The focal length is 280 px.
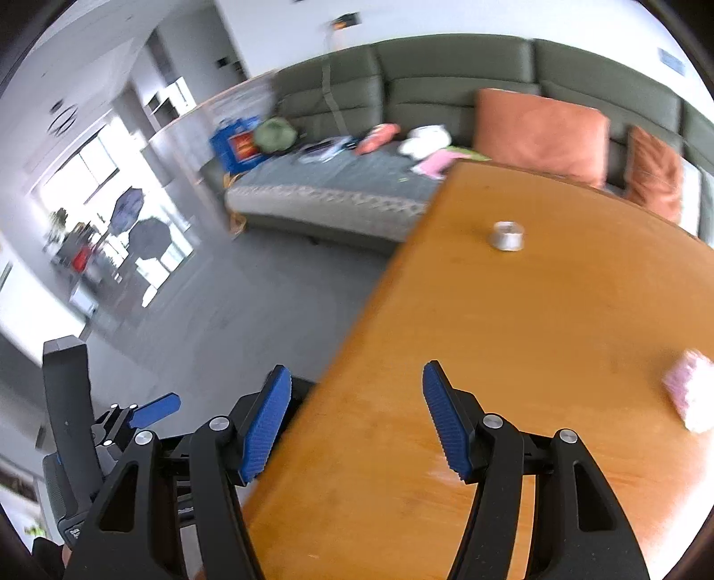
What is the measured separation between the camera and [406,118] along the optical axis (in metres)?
1.064

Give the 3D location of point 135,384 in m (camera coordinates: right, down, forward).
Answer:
(-1.402, 0.527, 1.247)

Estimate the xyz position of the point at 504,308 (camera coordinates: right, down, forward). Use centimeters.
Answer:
(15.1, 0.7, 25.4)

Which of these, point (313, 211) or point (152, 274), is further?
point (152, 274)

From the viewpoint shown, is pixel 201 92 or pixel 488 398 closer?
pixel 488 398

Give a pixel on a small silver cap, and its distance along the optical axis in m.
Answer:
(507, 235), 0.281 m

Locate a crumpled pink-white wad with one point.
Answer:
[692, 397]

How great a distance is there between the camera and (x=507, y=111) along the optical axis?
28.51 inches

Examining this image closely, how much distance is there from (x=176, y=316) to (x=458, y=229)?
5.769 ft

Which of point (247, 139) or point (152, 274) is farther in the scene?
point (152, 274)

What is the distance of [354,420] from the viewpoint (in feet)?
0.751

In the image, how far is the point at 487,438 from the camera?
0.223ft

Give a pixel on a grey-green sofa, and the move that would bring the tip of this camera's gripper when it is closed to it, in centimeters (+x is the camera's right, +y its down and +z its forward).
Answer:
[387,165], offset (11.6, -57.7, 86.3)

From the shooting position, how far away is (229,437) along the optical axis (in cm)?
6.9

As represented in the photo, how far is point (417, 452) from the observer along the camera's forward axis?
0.651ft

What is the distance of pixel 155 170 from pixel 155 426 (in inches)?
179.04

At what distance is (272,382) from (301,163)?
1.340 metres

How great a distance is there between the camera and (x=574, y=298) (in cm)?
23.3

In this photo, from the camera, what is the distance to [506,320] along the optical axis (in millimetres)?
246

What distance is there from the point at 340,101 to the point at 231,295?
4.067 feet
